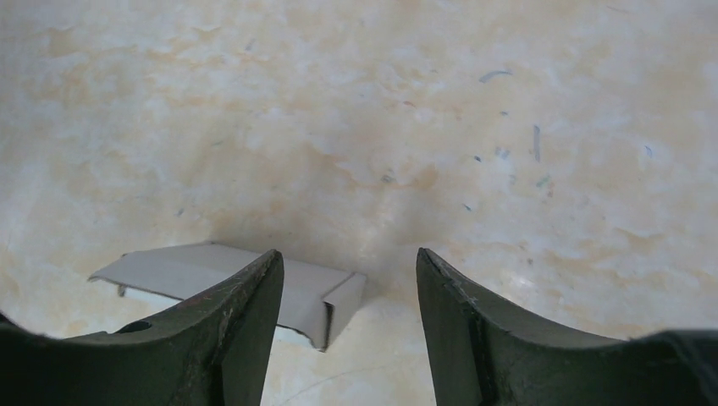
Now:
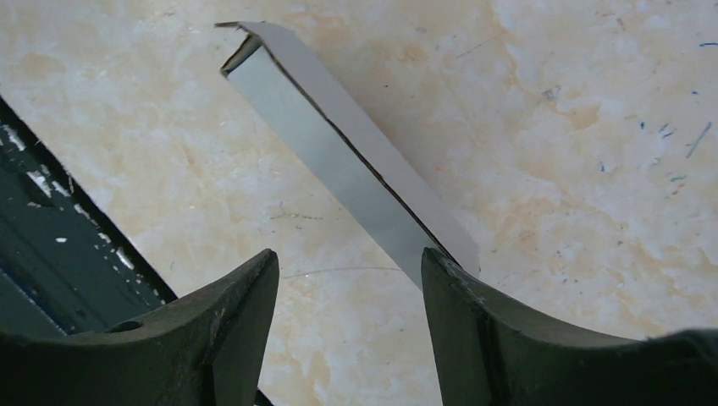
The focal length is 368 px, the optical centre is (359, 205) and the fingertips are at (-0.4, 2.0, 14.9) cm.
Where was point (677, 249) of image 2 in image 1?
[594, 241]
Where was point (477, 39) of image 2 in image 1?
[313, 172]
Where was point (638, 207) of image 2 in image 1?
[525, 222]
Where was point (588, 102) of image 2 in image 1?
[422, 167]
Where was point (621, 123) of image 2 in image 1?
[458, 166]
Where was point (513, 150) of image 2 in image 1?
[384, 232]
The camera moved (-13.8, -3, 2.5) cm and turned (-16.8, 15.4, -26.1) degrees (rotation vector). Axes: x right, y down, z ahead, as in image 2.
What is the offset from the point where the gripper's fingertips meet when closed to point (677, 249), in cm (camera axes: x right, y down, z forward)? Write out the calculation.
In image 1: (594, 241)
Lens distortion: small
With the camera's turn undone = (594, 241) rotated by (16.8, -15.4, 26.1) degrees = (461, 204)
Disparity in x = 461 - 677 = -216 px
Pixels from centre = 461 - 359 = 102 px
Depth = (focal length * move right - pixels from centre * move ahead) / disparity = (368 * (-13.8) - 102 * 2.5) / (-216) = (-5078.4 - 255) / (-216) = -5333.4 / (-216) = 24.7 cm
Right of the camera ≈ 21.7 cm
Down from the camera ≈ 3.0 cm
Offset = (right, down, depth) - fingertips = (21.7, 3.0, 24.7) - (-0.4, 2.0, 14.9) = (22.1, 1.0, 9.8) cm
Between the fingers? no
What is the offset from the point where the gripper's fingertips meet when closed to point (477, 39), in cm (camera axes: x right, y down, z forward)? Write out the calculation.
In image 1: (313, 172)
Lens distortion: small
With the camera's turn undone = (313, 172) rotated by (16.8, -15.4, 26.1) degrees = (251, 9)
Disparity in x = 251 - 477 = -226 px
Pixels from centre = 251 - 359 = -108 px
Depth = (focal length * move right - pixels from centre * move ahead) / disparity = (368 * (-13.8) - (-108) * 2.5) / (-226) = (-5078.4 - (-270)) / (-226) = -4808.4 / (-226) = 21.3 cm
Right of the camera = (x - centre x) * depth / focal length = (477 - 359) * 21.3 / 368 = 6.8 cm
Down from the camera = (y - centre y) * depth / focal length = (39 - 205) * 21.3 / 368 = -9.6 cm
Offset = (right, down, depth) - fingertips = (6.8, -9.6, 21.3) - (-0.4, 2.0, 14.9) = (7.2, -11.6, 6.4) cm
Between the fingers? no
